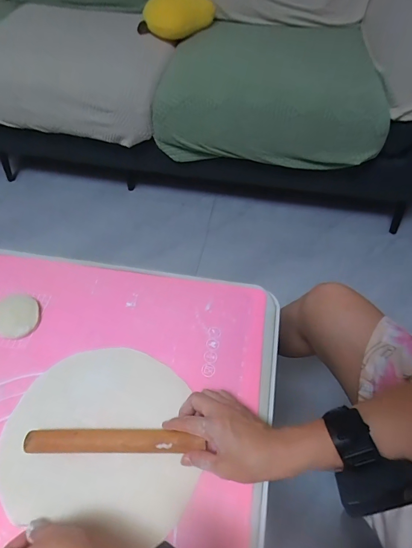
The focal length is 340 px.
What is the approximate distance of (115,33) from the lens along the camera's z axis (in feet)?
3.688

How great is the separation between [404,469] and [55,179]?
4.542 ft

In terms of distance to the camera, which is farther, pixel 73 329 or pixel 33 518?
pixel 73 329

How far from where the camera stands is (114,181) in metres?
1.318

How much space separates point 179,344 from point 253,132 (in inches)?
28.46

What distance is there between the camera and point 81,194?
1297mm

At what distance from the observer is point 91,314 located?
513mm

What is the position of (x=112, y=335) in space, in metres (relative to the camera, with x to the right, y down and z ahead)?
(-0.137, 0.091, 0.490)

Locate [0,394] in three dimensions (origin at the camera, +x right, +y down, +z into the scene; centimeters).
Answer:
(-27.8, 16.4, 44.4)

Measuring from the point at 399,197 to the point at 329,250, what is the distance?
288 millimetres

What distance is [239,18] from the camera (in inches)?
52.38

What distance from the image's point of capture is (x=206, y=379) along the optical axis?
46.0 centimetres

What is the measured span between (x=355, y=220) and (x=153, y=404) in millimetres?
1142

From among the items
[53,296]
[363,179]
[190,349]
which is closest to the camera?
[190,349]

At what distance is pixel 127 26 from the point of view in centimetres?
110.9

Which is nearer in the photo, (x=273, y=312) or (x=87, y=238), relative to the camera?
(x=273, y=312)

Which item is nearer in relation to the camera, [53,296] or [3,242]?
[53,296]

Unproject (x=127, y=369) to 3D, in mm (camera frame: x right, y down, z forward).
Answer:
(-110, 134, 462)

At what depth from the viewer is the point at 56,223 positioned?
1.257 metres

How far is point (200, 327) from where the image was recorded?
506mm

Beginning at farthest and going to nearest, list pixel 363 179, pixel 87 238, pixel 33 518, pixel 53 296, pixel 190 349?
pixel 87 238 → pixel 363 179 → pixel 53 296 → pixel 190 349 → pixel 33 518

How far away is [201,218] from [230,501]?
101.5 cm

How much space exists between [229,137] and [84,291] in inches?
26.78
